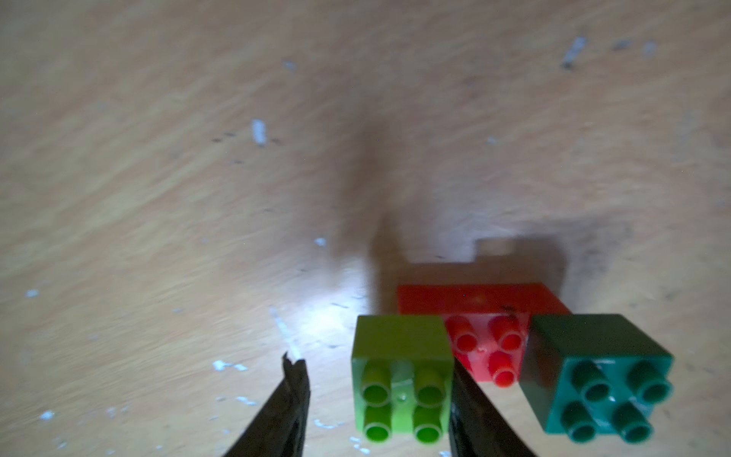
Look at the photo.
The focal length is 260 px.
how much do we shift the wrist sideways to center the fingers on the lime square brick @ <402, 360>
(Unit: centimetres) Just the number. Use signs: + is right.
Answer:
0.9
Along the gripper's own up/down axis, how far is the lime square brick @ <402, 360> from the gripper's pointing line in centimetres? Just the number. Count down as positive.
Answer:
-2.1
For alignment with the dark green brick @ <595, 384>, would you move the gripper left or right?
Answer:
right
